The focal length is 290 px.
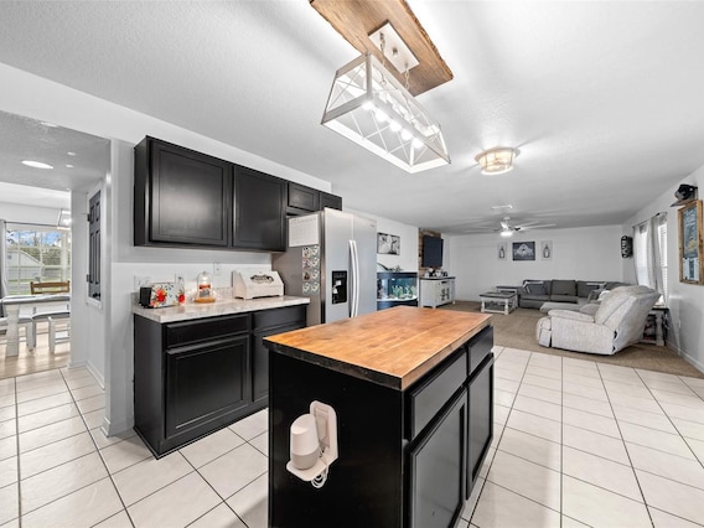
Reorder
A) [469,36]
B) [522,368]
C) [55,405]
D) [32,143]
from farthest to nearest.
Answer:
1. [522,368]
2. [55,405]
3. [32,143]
4. [469,36]

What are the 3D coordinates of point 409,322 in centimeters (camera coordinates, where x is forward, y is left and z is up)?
(166, -33, -34)

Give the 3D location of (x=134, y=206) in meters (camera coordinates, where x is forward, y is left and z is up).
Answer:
(2.15, 1.69, 0.45)

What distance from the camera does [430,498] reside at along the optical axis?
1.06m

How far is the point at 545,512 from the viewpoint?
4.86 feet

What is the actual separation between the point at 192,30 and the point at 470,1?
1312mm

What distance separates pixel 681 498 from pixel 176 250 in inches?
144

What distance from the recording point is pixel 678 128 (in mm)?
2495

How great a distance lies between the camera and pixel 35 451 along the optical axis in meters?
1.82

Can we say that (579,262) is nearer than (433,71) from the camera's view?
No

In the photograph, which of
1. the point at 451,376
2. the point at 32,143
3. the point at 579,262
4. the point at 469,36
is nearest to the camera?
the point at 451,376

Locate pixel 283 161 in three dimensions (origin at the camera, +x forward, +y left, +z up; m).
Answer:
(3.16, 0.78, 1.14)

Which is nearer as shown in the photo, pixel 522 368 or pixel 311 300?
pixel 311 300

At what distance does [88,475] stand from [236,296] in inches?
59.1

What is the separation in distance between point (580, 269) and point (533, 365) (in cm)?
678

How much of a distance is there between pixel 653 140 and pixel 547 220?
16.2ft

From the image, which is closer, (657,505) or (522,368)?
(657,505)

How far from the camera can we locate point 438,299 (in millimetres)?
8593

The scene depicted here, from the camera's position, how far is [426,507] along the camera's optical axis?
1.03 meters

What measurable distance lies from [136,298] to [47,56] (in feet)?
5.15

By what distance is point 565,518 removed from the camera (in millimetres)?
1448

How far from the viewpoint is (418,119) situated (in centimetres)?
161

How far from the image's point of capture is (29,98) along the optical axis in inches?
66.8
